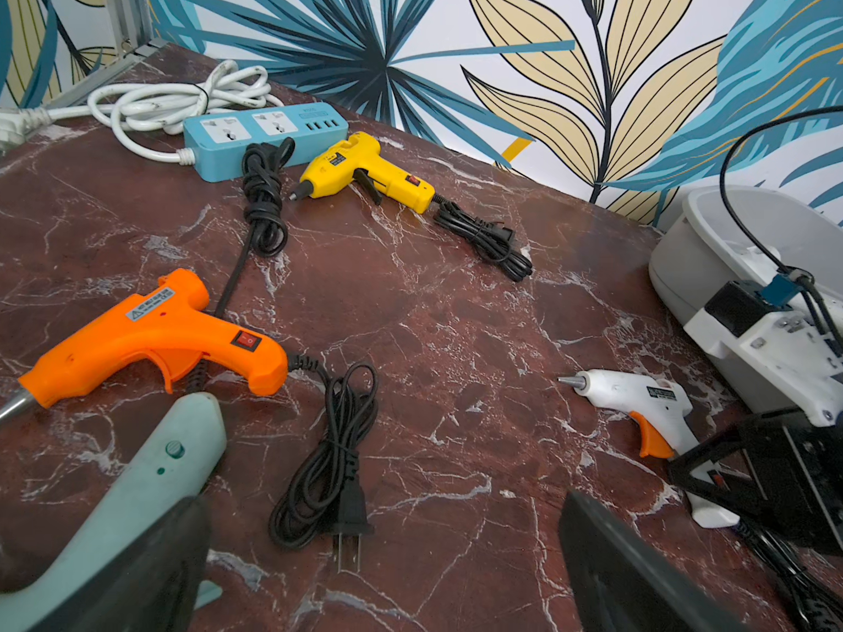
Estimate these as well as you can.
In the direction the gripper is pointing, how far off is the blue power strip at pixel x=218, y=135? (in inches) -> 11.5 inches
how far is the blue power strip off the gripper line vertically in the hand cam
(in inches) -> 2.4 inches up
my fingertips and the yellow glue gun at pixel x=354, y=160, less than 10 inches apart? -> No
how far is the white glue gun at pixel x=655, y=401 away from the gripper tips
(in inches) -> 12.2 inches
How far must the jaws travel forward to reach the level of the orange glue gun at pixel x=159, y=328? (in inches) -> 4.9 inches
Give me the side offset to the orange glue gun at pixel x=159, y=328, measured from the fingertips. (in inches) -> 5.2 inches left
Left/right offset of the blue power strip with respect to the end effector? (in inches) -> 5.8 inches left
